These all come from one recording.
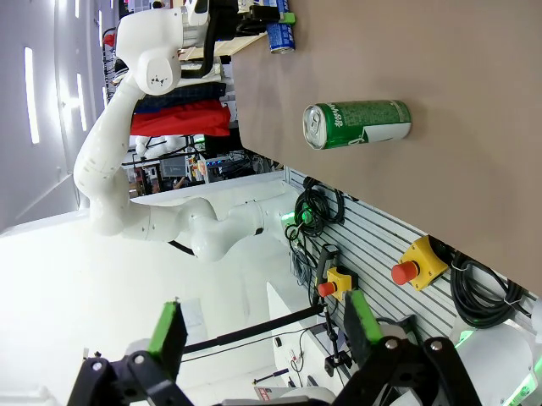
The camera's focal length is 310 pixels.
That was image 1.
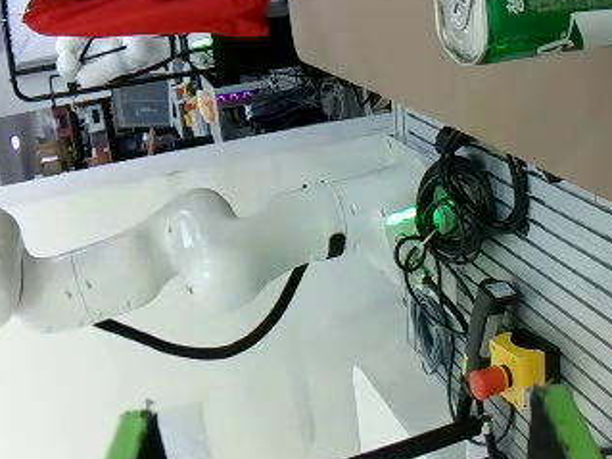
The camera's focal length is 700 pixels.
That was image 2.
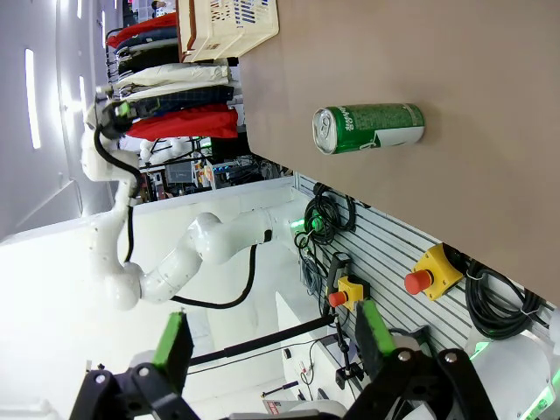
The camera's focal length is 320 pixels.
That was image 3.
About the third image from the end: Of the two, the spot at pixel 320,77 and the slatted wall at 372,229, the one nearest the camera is the spot at pixel 320,77.
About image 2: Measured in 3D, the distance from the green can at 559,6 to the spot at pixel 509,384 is 23 inches.
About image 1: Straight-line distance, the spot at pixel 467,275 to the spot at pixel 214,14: 25 inches.
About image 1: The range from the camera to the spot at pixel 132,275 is 74 inches.
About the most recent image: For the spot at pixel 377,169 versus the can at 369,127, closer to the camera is the can at 369,127.
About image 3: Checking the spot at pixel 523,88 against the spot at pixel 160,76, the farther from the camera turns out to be the spot at pixel 160,76.
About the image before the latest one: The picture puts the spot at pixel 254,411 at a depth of 86 inches.
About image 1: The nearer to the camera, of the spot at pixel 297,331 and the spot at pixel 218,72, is the spot at pixel 297,331.
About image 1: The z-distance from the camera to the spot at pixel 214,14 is 19 inches.
